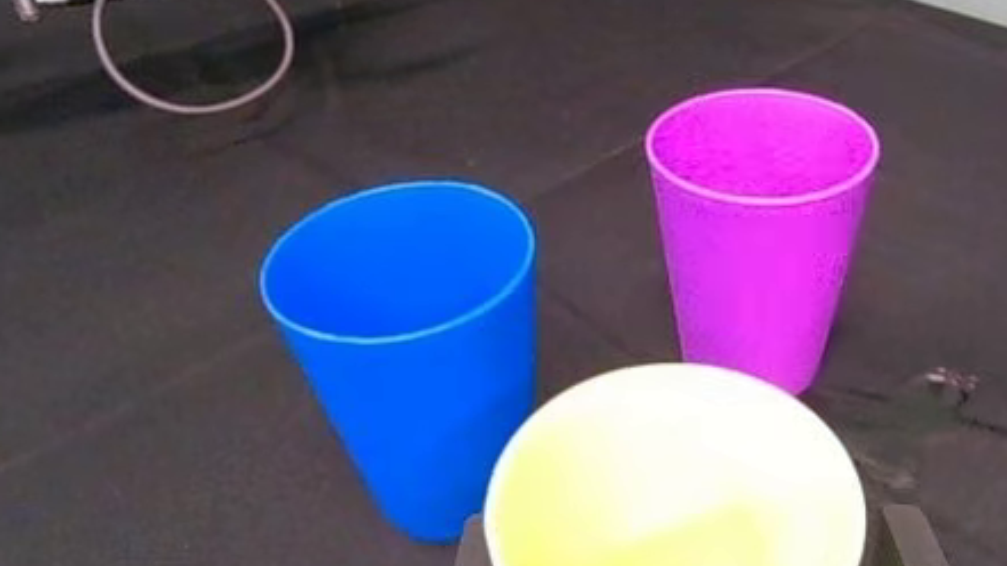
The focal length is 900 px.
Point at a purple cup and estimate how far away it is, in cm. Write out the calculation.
Location: (763, 243)
Endpoints: (657, 202), (850, 258)
Apparent size = √((850 − 657)² + (258 − 202)²) = 201 px
Actual size ≈ 5.5 cm
Depth = focal length × actual size ÷ apparent size = 900 × 5.5 ÷ 201 = 24.6 cm
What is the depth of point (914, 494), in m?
0.25
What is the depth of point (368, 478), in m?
0.23
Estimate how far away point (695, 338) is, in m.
0.27
